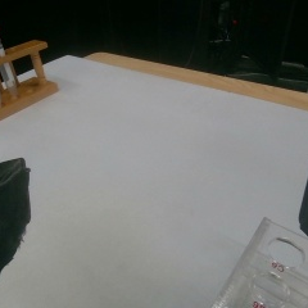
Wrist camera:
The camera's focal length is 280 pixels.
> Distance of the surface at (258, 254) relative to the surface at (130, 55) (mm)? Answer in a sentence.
The distance from the surface at (130, 55) to the surface at (258, 254) is 1629mm.
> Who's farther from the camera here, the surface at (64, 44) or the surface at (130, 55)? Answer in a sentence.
Of the surface at (64, 44) and the surface at (130, 55), the more remote from the camera is the surface at (130, 55).
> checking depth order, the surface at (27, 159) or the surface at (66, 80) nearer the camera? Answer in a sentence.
Between the surface at (27, 159) and the surface at (66, 80), the one more in the foreground is the surface at (27, 159).
